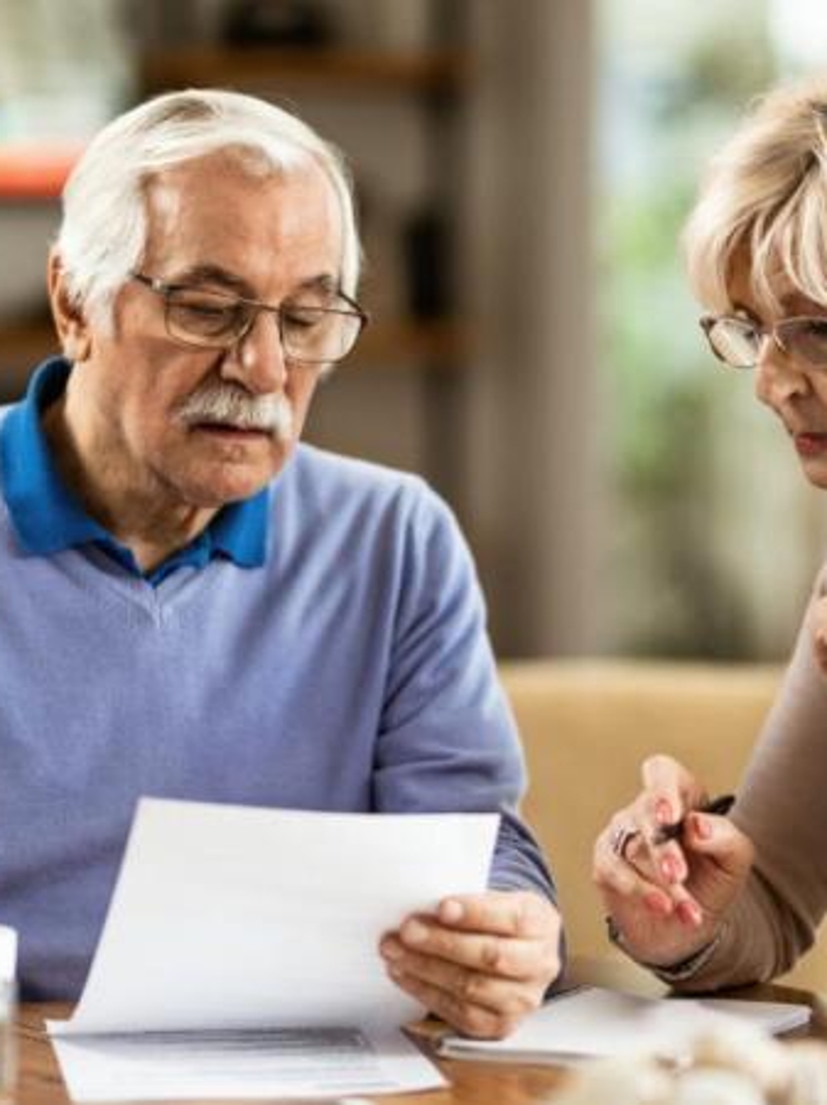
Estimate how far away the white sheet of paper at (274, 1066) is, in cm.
139.9
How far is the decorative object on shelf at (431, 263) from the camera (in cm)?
548.8
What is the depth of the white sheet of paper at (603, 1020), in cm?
154.6
